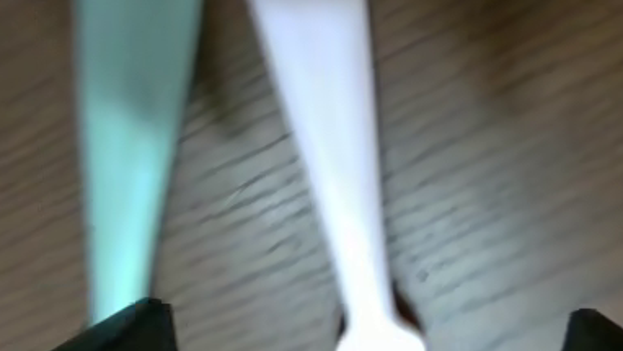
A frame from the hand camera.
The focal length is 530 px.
How far ahead of the fingertips is the white fork seen at 322,105, measured along the gripper's pointing direction?
(1) 0.146 meters (2) 0.060 meters (3) 0.093 meters (4) 0.038 meters
Answer: 4
Compute the x-y correction (gripper frame, no approach) needed to point the gripper at the white fork seen at 322,105.
(1) 0.010 meters to the left; 0.032 meters up (2) 0.010 meters to the left; 0.032 meters down
Answer: 1
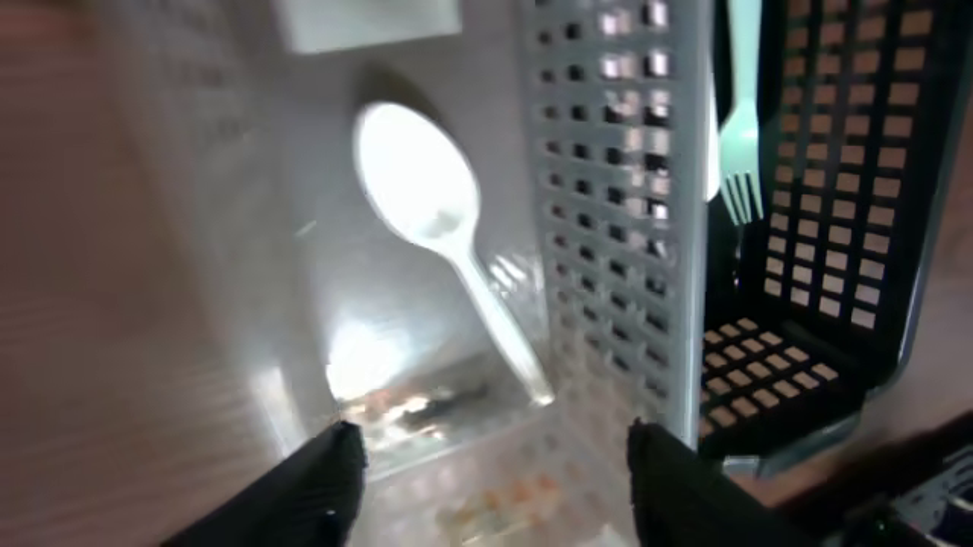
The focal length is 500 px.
How far ahead of the fingertips is the spoon seen at 434,213, measured along the gripper's pointing direction?
(1) 0.123 meters (2) 0.027 meters (3) 0.264 meters (4) 0.057 meters
Answer: 1
Compute the x-y correction (gripper frame, no approach) needed to point the gripper at the spoon seen at 434,213.
(1) 0.022 meters to the left; 0.005 meters up (2) 0.022 meters to the right; 0.005 meters up
Answer: 1
